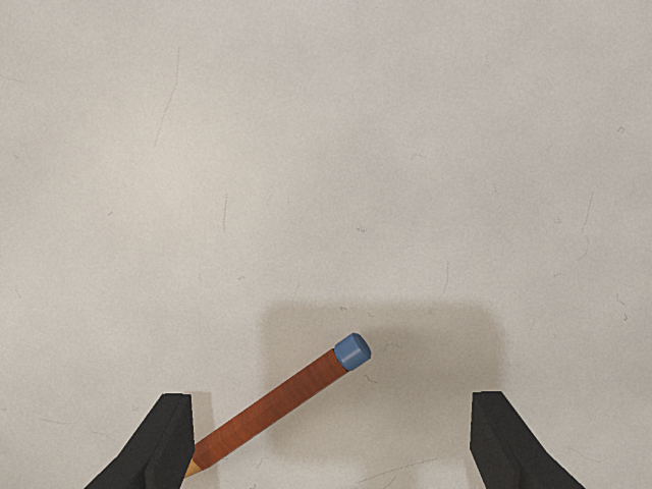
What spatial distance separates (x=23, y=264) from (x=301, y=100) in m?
0.097

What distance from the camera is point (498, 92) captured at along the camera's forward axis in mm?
163

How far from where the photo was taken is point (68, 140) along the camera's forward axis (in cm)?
16.5

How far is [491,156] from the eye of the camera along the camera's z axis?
0.549ft

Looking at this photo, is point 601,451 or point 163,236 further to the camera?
point 601,451

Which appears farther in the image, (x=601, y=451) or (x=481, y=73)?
(x=601, y=451)

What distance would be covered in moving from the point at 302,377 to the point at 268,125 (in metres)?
0.076

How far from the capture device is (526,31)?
0.158m

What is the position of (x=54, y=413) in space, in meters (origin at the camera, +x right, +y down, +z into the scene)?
(-0.088, 0.055, 0.188)

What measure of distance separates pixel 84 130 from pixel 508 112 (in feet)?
0.395

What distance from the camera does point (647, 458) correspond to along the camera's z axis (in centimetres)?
19.5

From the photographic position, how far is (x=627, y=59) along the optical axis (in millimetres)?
161

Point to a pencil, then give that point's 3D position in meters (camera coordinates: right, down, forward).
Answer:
(279, 401), at (-0.014, 0.048, 0.178)

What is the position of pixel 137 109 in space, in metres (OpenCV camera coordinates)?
(-0.053, -0.038, 0.163)

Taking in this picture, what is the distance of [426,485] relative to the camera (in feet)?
0.646

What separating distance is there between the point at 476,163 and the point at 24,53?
0.425 ft

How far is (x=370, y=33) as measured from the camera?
15.8 cm
